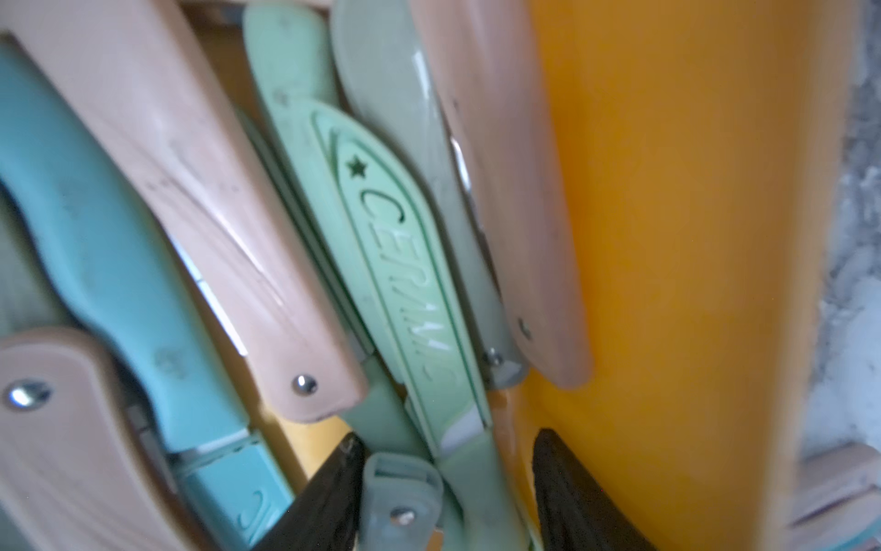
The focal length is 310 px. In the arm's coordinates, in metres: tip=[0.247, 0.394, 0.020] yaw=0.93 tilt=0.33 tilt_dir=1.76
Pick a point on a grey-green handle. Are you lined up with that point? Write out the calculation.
Grey-green handle: pixel (401, 501)
Where the gripper would land: (444, 450)
Gap right in the image ~ -0.014 m
Gap up in the image ~ -0.001 m
Image right, in the arm's axes = (cos(yaw), sin(yaw)) = (cos(0.93), sin(0.93)) = (0.598, 0.802)
Image up, in the arm's axes = (-sin(yaw), cos(yaw)) = (-0.802, 0.598)
Move = gap right * image right + gap up * image up = -0.014 * (0.598, 0.802) + (-0.001) * (-0.802, 0.598) = (-0.008, -0.012) m
New position = tip + move = (0.247, 0.394) + (-0.008, -0.012) = (0.239, 0.382) m
Distance to move = sqrt((-0.008)**2 + (-0.012)**2) = 0.014 m
Lined up (within 0.02 m)? 0.014 < 0.02, so yes
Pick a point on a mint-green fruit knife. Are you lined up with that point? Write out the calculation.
Mint-green fruit knife: pixel (405, 267)
Where the gripper would land: (444, 450)
Gap right in the image ~ -0.012 m
Gap up in the image ~ 0.057 m
Image right, in the arm's axes = (cos(yaw), sin(yaw)) = (cos(0.93), sin(0.93)) = (0.598, 0.802)
Image up, in the arm's axes = (-sin(yaw), cos(yaw)) = (-0.802, 0.598)
Move = gap right * image right + gap up * image up = -0.012 * (0.598, 0.802) + 0.057 * (-0.802, 0.598) = (-0.053, 0.024) m
New position = tip + move = (0.247, 0.394) + (-0.053, 0.024) = (0.194, 0.418) m
Distance to move = sqrt((-0.053)**2 + 0.024**2) = 0.058 m
Lined up (within 0.02 m)? 0.058 >= 0.02, so no
